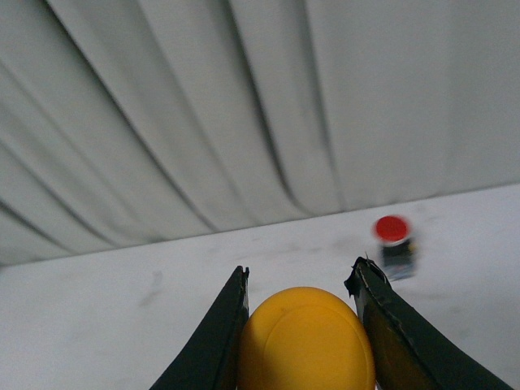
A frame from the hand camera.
<question>Judging by the image, how wide do you think the red-capped button at (392,227) is?
[A] 2.9 inches
[B] 1.4 inches</question>
<answer>B</answer>
<question>Could you work out the distance between the red-capped button at (392,227) and the yellow cap at (304,341)?
[A] 11.9 inches
[B] 6.2 inches</question>
<answer>A</answer>
